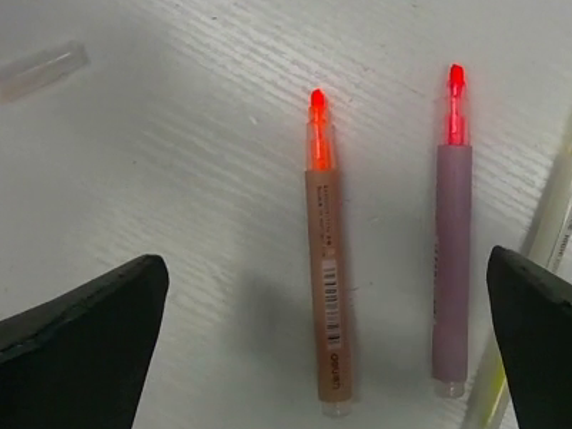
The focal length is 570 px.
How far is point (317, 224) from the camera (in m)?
0.18
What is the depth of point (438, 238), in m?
0.18
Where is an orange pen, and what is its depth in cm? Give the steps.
Pixel: (321, 177)
Endpoints: (316, 90), (338, 416)
Apparent size = sqrt((338 - 316)**2 + (416 - 90)**2) = 327 px
Actual size ~ 10.8 cm
Distance from the camera = focal length * actual size / apparent size = 570 * 10.8 / 327 = 18.8 cm
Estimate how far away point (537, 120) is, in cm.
17.9
